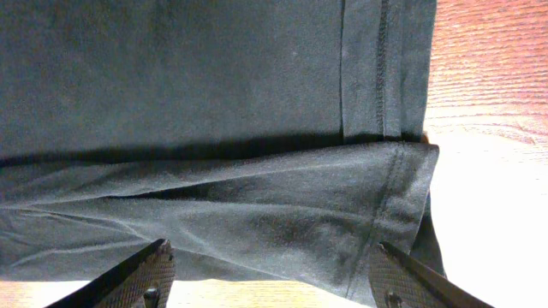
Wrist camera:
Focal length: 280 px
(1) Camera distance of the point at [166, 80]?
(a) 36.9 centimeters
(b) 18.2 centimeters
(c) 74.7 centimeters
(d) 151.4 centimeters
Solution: (b)
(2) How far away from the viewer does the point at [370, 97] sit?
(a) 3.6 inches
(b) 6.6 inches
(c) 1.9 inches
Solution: (b)
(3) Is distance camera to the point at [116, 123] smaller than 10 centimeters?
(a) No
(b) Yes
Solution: (a)
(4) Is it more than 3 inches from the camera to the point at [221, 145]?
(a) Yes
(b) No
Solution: (a)
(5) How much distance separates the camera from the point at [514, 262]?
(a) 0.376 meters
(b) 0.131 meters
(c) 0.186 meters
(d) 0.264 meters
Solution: (c)
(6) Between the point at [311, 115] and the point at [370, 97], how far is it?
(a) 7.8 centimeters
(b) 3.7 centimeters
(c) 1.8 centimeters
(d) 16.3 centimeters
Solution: (b)
